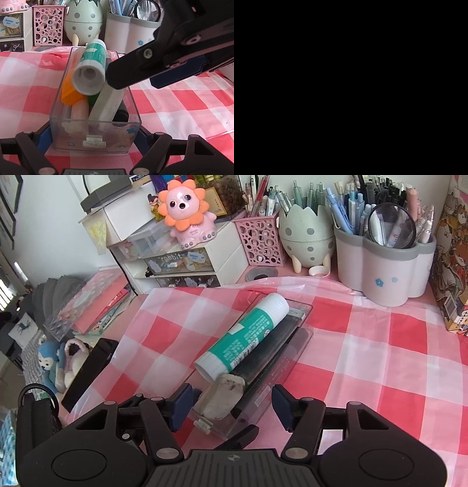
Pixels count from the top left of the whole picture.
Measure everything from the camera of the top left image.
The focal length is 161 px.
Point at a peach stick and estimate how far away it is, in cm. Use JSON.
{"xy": [80, 110], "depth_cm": 13.8}
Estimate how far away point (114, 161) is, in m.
0.132
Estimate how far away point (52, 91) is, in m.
0.210
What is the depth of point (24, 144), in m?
0.079
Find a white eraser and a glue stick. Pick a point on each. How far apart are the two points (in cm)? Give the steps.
White eraser: pixel (107, 103), depth: about 12.6 cm
Glue stick: pixel (91, 69), depth: about 13.7 cm
Difference in the image plane: about 3.1 cm
Depth difference = 13.7 - 12.6 = 1.1 cm
Total distance = sqrt(difference in the image plane^2 + depth difference^2) = sqrt(3.1^2 + 1.1^2) = 3.3 cm
